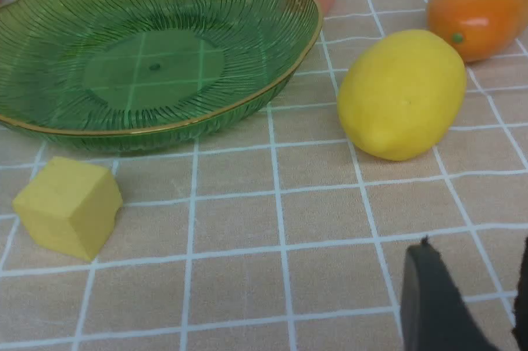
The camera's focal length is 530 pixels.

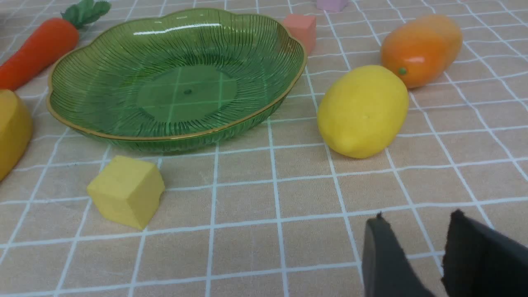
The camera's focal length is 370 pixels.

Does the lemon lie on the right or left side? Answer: right
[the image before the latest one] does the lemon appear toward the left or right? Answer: right
